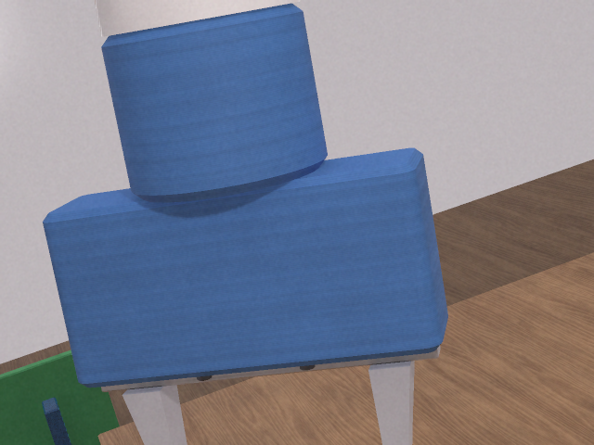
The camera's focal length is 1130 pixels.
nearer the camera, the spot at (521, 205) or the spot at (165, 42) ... spot at (165, 42)
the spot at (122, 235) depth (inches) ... 13.9
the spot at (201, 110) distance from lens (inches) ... 12.8
